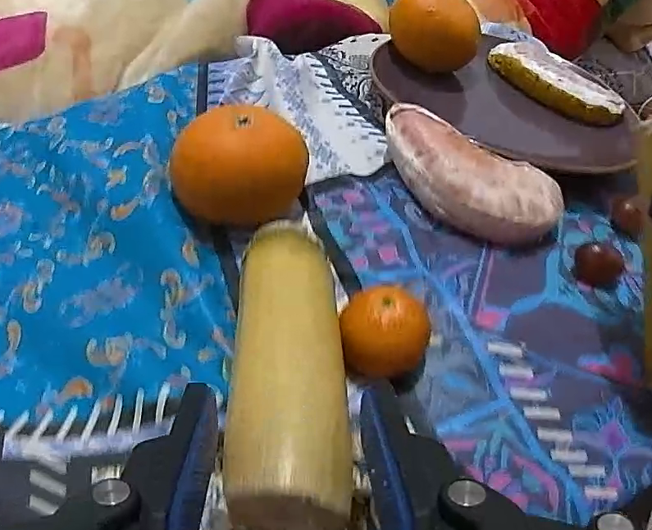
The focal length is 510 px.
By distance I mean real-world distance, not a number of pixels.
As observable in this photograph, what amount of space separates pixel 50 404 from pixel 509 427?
17.2cm

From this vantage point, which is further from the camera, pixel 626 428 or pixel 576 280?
pixel 576 280

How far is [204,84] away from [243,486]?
0.839ft

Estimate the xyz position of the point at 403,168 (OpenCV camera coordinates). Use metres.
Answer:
(0.039, -0.048, 0.247)

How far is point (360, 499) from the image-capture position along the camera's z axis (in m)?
0.150

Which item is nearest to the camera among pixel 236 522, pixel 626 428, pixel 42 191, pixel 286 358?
pixel 236 522

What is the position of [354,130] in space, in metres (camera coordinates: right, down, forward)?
(0.017, -0.080, 0.291)

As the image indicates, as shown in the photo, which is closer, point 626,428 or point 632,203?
point 626,428

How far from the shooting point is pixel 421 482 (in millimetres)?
83

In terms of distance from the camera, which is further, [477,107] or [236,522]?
[477,107]

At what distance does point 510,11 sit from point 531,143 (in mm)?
432

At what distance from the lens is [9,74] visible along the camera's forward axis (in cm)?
42.3

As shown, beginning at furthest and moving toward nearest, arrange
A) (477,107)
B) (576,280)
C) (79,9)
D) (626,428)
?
(79,9) → (477,107) → (576,280) → (626,428)

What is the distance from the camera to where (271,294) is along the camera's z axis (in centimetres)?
16.7

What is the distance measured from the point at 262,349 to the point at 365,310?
4.3 cm

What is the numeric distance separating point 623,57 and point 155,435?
901 mm

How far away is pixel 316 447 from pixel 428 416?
0.203 ft

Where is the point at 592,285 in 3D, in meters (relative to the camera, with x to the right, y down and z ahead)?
(0.128, 0.009, 0.218)

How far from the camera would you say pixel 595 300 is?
8.30 inches

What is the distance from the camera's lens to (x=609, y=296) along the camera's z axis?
0.214 meters

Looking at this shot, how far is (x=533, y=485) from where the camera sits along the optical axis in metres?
0.149

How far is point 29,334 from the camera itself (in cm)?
18.0

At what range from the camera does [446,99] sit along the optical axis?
0.317m
